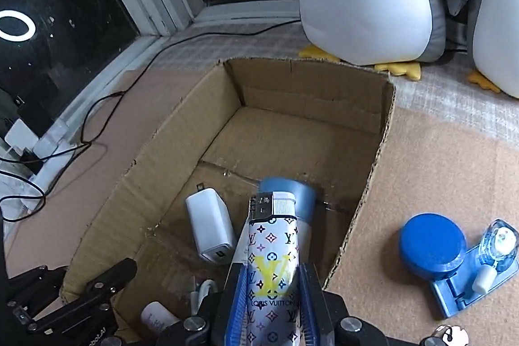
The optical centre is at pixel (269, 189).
Where in 3D space is the white charger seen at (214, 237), relative to the camera? Use the camera axes x forward, y right, z down and give the answer in centimetres. 17.7, -3.8, 2.5
If the camera's axes are x forward, y right, z down, what are the coordinates of the patterned lighter relative to the camera, in centimetres? 10.2, 0.1, 5.5
